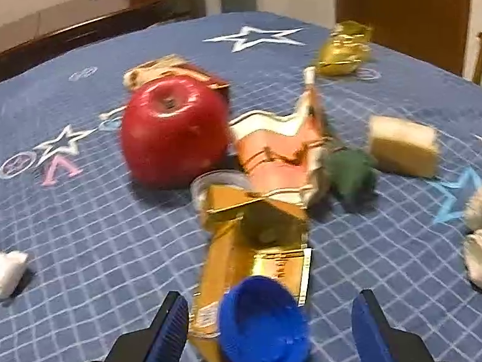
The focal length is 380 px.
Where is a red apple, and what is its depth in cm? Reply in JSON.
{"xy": [172, 133], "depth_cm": 22.3}
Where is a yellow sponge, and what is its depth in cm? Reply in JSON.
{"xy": [403, 145], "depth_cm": 22.7}
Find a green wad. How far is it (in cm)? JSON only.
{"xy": [351, 173], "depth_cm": 21.6}
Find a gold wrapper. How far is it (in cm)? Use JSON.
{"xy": [345, 49], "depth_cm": 38.0}
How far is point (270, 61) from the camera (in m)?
0.41
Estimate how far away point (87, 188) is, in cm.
24.4
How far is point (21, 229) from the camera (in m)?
0.21
